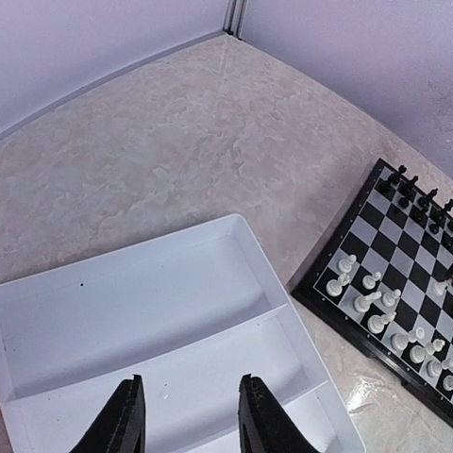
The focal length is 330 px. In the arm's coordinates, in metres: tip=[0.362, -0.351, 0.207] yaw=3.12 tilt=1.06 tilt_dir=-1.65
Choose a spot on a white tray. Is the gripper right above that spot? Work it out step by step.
White tray: at (187, 309)
Spot straight below the gripper: (167, 415)
Offset right in the picture ≈ 0.019 m
Offset up in the picture ≈ 0.099 m
Picture right, in the arm's axes = (cos(yaw), sin(yaw)) = (cos(3.12), sin(3.12)) = (-1.000, 0.022)
Picture up, in the arm's axes = (-sin(yaw), cos(yaw)) = (-0.022, -1.000)
Move = offset right × picture right + offset up × picture up = 0.019 × (-1.000, 0.022) + 0.099 × (-0.022, -1.000) = (-0.021, -0.099) m
Goal = tip + move = (0.362, -0.351) + (-0.021, -0.099) = (0.341, -0.450) m
Distance to move = √((-0.021)² + (-0.099)²) = 0.101 m
Lined up (within 0.02 m)? 0.101 ≥ 0.02, so no
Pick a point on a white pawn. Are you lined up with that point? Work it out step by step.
White pawn: at (377, 323)
Spot straight below the gripper: (167, 415)
Offset right in the picture ≈ 0.211 m
Offset up in the picture ≈ 0.071 m
Picture right, in the arm's axes = (cos(yaw), sin(yaw)) = (cos(3.12), sin(3.12)) = (-1.000, 0.022)
Picture up, in the arm's axes = (-sin(yaw), cos(yaw)) = (-0.022, -1.000)
Move = offset right × picture right + offset up × picture up = 0.211 × (-1.000, 0.022) + 0.071 × (-0.022, -1.000) = (-0.213, -0.066) m
Goal = tip + move = (0.362, -0.351) + (-0.213, -0.066) = (0.149, -0.417) m
Distance to move = √((-0.213)² + (-0.066)²) = 0.223 m
Lined up (within 0.02 m)? 0.223 ≥ 0.02, so no
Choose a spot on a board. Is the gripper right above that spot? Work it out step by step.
Board: at (377, 231)
Spot straight below the gripper: (167, 415)
Offset right in the picture ≈ 0.255 m
Offset up in the picture ≈ 0.188 m
Picture right, in the arm's axes = (cos(yaw), sin(yaw)) = (cos(3.12), sin(3.12)) = (-1.000, 0.022)
Picture up, in the arm's axes = (-sin(yaw), cos(yaw)) = (-0.022, -1.000)
Move = offset right × picture right + offset up × picture up = 0.255 × (-1.000, 0.022) + 0.188 × (-0.022, -1.000) = (-0.259, -0.182) m
Goal = tip + move = (0.362, -0.351) + (-0.259, -0.182) = (0.103, -0.533) m
Distance to move = √((-0.259)² + (-0.182)²) = 0.317 m
Lined up (within 0.02 m)? 0.317 ≥ 0.02, so no
